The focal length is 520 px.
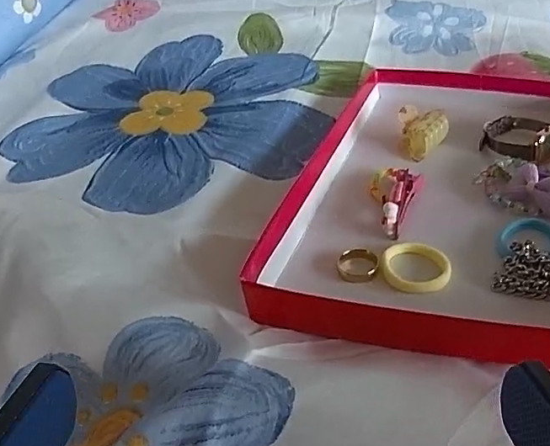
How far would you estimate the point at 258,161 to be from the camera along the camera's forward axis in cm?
43.8

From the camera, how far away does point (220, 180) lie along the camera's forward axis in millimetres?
419

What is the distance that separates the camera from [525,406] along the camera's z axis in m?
0.105

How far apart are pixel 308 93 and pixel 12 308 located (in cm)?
34.6

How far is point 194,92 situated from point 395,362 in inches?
14.52

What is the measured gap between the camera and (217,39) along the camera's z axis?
1.996ft

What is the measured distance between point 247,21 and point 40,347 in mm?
484

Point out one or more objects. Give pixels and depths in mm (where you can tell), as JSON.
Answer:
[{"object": "purple bow", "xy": [533, 185], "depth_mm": 362}, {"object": "metal chain", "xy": [539, 278]}, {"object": "pink hair clip", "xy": [396, 189], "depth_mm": 382}, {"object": "watch", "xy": [522, 139], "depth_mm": 423}, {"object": "shallow red tray", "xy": [461, 346], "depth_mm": 256}, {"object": "blue ring", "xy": [529, 237]}]

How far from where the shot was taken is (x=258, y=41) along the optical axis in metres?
0.603

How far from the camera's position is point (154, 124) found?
48.7cm

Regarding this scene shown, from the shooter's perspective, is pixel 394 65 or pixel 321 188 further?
pixel 394 65

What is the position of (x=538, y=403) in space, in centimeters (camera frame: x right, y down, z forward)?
(5.8, 4.0, 10.1)

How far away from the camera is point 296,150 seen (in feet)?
1.476

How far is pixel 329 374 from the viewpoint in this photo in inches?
10.11

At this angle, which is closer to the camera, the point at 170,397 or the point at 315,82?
the point at 170,397

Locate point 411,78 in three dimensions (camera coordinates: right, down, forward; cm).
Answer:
(14.2, -15.0, 52.3)

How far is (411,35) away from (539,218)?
0.346m

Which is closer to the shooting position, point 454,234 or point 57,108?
point 454,234
